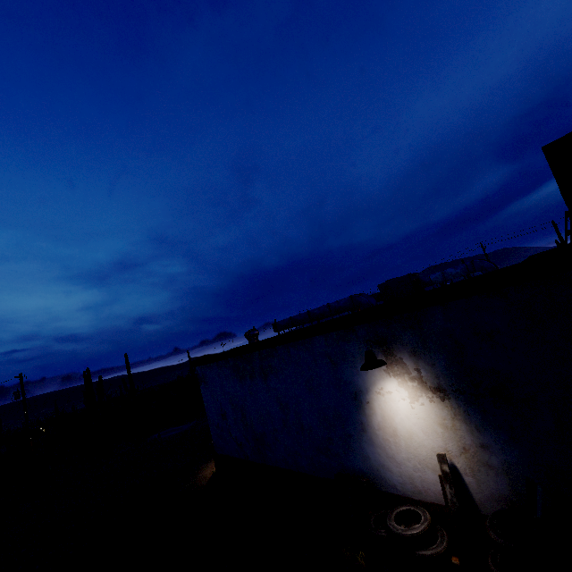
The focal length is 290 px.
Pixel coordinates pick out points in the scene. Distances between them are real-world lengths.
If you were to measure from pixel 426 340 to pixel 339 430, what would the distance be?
2.93 meters

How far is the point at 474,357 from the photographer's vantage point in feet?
13.7

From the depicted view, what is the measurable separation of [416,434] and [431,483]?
0.80m

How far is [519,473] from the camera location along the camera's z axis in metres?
3.93

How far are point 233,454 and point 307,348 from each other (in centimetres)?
556

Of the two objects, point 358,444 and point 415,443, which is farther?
point 358,444

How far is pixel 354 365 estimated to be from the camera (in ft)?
18.7

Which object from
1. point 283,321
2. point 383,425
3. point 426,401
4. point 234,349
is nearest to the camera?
point 426,401

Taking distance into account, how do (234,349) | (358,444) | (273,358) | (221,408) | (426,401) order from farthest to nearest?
1. (221,408)
2. (234,349)
3. (273,358)
4. (358,444)
5. (426,401)

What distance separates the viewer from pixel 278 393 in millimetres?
7516

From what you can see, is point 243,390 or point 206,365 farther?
point 206,365

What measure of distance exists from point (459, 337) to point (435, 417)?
1.44m

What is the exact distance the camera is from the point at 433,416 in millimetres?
4688

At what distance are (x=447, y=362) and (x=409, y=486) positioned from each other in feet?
8.22

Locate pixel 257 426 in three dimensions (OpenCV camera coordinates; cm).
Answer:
(-82, 411, 834)

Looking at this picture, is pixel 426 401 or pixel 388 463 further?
pixel 388 463

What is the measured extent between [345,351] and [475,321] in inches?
95.5

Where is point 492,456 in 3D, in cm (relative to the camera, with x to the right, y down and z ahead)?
(299, 247, 415)

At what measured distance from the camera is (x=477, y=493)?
4336mm

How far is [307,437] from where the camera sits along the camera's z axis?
6.88m

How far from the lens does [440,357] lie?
4.52m

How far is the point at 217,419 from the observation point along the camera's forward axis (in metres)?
10.1

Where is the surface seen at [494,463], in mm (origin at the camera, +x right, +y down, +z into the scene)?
(3016, 2564, 4133)
